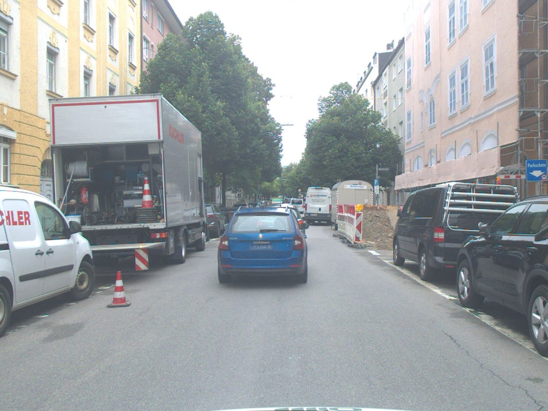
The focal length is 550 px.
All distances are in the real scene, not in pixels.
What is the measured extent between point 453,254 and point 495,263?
11.0 ft

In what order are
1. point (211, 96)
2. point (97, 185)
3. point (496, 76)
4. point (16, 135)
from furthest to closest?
1. point (211, 96)
2. point (496, 76)
3. point (16, 135)
4. point (97, 185)

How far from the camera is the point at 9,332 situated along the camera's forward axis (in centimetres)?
679

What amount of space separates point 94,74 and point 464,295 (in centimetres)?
2381

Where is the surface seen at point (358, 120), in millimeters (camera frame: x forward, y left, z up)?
(45485, -7023, 6675)

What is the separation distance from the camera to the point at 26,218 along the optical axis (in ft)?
24.5

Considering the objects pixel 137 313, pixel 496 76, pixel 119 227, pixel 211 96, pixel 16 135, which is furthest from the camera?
pixel 211 96

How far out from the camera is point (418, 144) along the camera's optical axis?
3516 cm

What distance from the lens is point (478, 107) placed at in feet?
78.4

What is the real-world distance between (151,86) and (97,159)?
59.2ft

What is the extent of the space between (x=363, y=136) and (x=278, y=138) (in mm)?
7721

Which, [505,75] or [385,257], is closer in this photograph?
[385,257]

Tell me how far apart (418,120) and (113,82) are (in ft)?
61.1

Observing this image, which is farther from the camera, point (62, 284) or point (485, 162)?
point (485, 162)

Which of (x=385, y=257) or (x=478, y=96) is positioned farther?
(x=478, y=96)

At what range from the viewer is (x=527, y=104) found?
22037 mm

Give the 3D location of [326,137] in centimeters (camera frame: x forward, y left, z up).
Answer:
(4508, -433, 533)

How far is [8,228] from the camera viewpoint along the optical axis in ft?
22.7

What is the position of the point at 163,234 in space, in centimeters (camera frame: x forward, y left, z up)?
(1277, 252, -62)

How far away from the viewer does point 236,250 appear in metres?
10.0

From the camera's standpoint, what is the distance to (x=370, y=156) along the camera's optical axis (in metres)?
45.7

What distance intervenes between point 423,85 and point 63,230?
95.0 feet

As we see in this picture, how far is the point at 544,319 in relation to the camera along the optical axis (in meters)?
5.82
